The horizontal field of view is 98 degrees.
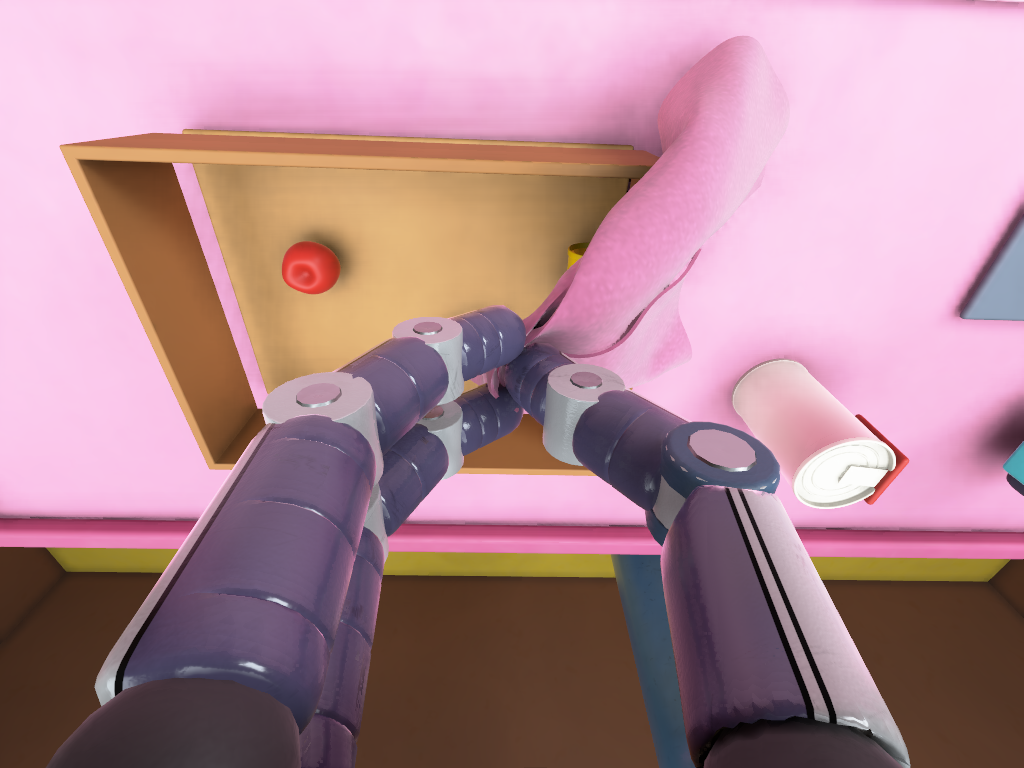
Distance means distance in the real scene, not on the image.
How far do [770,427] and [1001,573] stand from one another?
238.1 cm

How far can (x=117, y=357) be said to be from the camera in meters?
0.316

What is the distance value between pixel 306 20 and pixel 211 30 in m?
0.047

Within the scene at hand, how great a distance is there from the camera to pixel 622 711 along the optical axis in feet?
4.527

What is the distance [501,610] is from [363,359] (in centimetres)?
175.2

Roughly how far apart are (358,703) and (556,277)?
249mm

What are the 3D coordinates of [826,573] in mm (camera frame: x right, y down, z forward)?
(1232, 742, 1758)

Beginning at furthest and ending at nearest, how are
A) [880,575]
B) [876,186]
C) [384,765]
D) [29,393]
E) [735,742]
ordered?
1. [880,575]
2. [384,765]
3. [29,393]
4. [876,186]
5. [735,742]

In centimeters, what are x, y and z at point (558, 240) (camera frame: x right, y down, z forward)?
(2.8, -8.6, 26.8)

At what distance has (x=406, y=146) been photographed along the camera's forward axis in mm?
203

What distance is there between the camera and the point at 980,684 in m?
1.478

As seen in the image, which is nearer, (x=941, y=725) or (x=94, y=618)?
(x=941, y=725)

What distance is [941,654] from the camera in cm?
155.4

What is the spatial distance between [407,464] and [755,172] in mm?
186

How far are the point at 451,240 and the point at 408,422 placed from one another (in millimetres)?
202

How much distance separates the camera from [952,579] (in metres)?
1.788

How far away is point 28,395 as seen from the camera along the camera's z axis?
333 mm

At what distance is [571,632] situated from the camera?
1575 mm

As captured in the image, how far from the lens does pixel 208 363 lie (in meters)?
0.254

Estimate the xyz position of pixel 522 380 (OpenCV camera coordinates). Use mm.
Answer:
(3, -1, 117)

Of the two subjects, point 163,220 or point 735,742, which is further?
point 163,220

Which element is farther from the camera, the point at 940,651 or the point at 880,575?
the point at 880,575

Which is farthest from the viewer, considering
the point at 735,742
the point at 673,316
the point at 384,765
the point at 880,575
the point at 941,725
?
the point at 880,575
